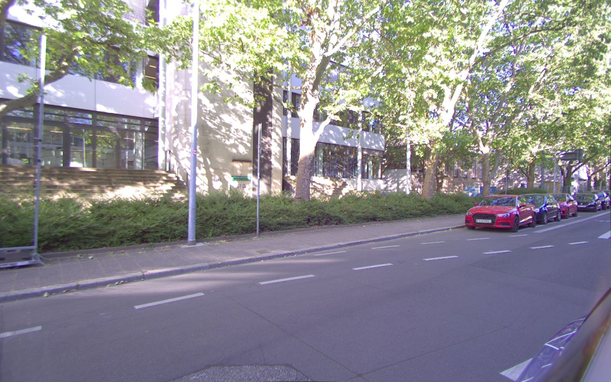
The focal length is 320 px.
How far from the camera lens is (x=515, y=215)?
39.2ft

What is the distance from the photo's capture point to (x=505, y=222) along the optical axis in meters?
11.9

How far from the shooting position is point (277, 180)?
64.9 feet

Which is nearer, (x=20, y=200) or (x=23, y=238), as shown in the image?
(x=23, y=238)

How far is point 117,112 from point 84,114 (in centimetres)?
504

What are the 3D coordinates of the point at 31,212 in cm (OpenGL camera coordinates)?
(-598, -54, -700)

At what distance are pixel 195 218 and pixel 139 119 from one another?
14.2 m

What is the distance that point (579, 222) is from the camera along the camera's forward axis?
1522cm

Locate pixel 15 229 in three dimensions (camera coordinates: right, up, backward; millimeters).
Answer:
(-5565, -796, -6154)

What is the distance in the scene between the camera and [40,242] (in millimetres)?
6294

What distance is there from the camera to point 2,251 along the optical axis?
18.1ft

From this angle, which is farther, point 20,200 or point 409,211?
point 409,211

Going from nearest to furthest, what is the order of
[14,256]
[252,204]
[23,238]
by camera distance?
1. [14,256]
2. [23,238]
3. [252,204]

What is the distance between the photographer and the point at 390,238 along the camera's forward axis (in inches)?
404

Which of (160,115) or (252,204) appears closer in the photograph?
(252,204)

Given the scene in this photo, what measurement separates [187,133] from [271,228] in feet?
30.0

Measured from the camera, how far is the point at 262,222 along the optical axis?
9.58 m

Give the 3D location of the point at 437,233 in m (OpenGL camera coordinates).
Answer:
(4.99, -1.61, -11.58)

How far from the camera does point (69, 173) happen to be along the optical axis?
13095 mm

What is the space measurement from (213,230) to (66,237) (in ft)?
10.6

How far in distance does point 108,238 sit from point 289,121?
51.5ft

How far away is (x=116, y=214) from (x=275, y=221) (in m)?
4.34

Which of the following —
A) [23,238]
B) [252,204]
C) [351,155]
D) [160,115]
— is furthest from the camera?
[351,155]
